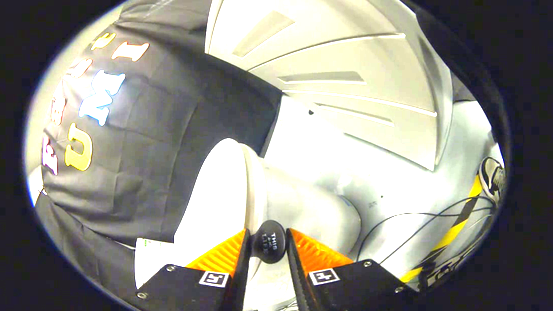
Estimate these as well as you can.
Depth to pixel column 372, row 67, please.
0.114 metres
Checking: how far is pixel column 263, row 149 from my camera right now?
1.102 metres
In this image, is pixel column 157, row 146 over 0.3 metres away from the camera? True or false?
true
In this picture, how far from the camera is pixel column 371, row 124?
0.286 metres
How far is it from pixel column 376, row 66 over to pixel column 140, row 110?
1.055 metres
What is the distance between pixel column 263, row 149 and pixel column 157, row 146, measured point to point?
0.674 metres
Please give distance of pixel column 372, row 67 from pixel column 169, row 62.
1.095 metres
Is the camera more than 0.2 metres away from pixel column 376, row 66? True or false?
false
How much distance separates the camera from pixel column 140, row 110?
0.676 metres
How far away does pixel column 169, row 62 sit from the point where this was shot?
0.697 metres
